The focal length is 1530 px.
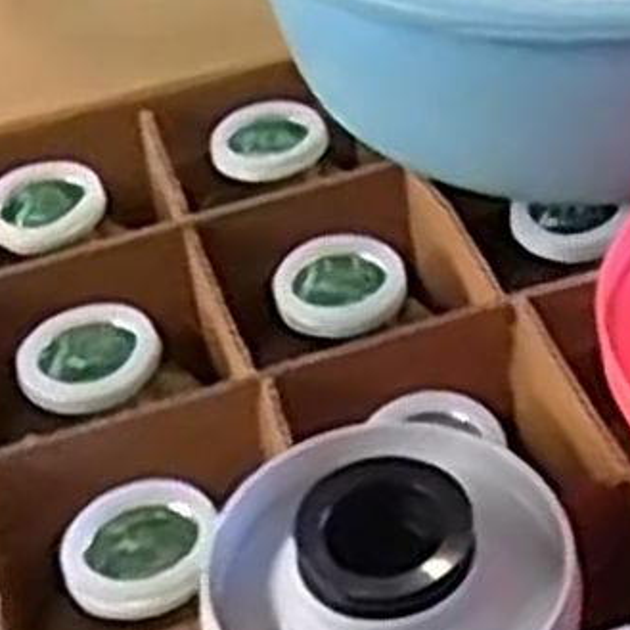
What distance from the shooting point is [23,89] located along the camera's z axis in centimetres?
80.7

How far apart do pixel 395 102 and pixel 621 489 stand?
207 mm

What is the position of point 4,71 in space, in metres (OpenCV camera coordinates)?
(-0.165, -0.131, 0.828)

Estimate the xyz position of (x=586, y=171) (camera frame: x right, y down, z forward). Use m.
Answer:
(0.121, -0.064, 0.673)

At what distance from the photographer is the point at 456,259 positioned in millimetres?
693

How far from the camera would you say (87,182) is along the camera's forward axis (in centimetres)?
76.2

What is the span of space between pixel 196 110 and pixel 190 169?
3.1 cm

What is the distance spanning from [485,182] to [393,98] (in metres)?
0.061

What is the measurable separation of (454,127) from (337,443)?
0.173 metres

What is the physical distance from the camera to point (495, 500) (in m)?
0.546

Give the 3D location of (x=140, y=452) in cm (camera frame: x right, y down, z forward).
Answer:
(-7.1, 5.6, 63.7)

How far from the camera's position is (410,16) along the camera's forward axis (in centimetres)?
60.7

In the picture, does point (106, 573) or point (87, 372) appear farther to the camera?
point (87, 372)

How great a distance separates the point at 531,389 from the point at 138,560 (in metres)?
0.176

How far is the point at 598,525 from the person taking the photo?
21.51 inches

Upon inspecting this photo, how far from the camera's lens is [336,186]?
0.721 m

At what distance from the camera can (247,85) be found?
771 millimetres

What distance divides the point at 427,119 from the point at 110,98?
7.59 inches

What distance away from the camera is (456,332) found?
2.122 ft
